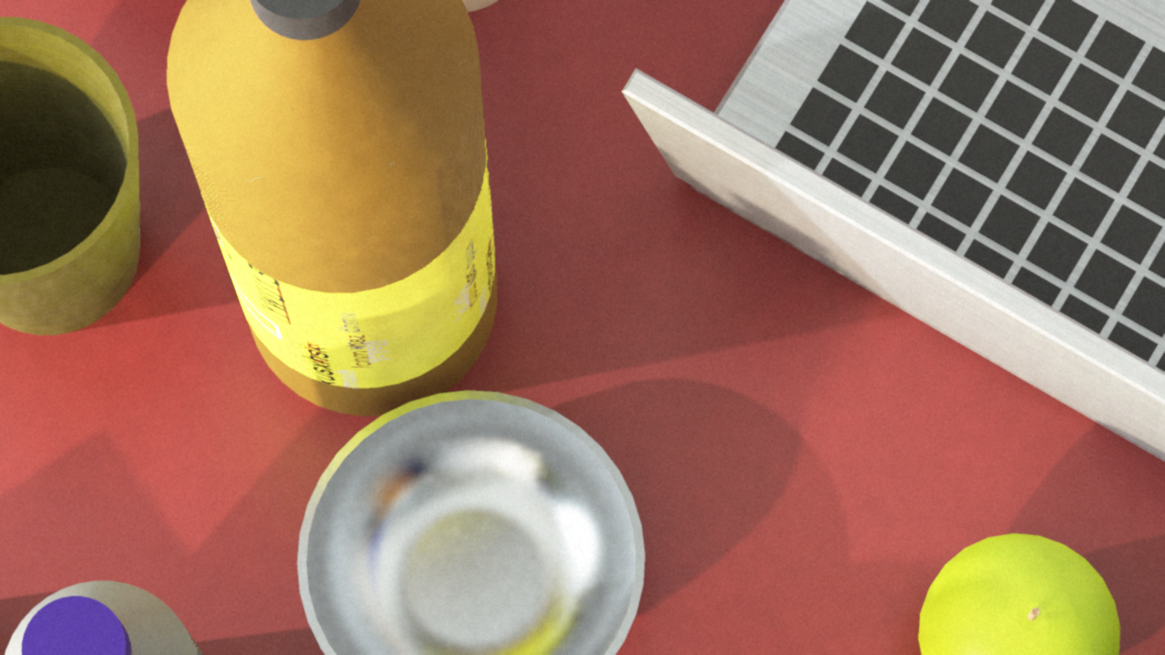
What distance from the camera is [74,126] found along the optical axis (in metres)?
1.116

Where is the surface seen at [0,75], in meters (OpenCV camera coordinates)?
(-0.193, -0.084, 1.084)

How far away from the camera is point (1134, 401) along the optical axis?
0.979 meters

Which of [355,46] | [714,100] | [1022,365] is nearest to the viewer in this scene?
[355,46]

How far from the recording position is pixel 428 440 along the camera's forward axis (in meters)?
1.113

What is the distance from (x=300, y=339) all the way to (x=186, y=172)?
5.26 inches

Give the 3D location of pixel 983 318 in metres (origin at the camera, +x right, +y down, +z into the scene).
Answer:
(0.123, -0.003, 1.000)

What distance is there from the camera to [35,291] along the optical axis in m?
1.052

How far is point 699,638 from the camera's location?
3.651ft

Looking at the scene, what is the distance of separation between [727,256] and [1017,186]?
0.104 m

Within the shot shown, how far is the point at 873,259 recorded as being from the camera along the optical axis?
1020mm

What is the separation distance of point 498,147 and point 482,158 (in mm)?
181

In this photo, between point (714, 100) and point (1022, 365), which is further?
point (714, 100)

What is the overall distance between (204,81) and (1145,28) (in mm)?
402

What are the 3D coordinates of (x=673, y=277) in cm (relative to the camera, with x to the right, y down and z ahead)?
(3.2, -1.7, 114.7)

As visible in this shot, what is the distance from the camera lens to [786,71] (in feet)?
3.787

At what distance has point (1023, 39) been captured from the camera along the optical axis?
1158mm

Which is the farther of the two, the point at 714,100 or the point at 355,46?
the point at 714,100

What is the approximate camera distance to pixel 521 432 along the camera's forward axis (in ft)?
3.646

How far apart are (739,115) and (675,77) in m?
0.031

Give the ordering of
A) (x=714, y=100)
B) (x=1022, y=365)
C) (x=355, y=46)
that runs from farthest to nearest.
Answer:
(x=714, y=100) → (x=1022, y=365) → (x=355, y=46)

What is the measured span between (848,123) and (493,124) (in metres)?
0.126
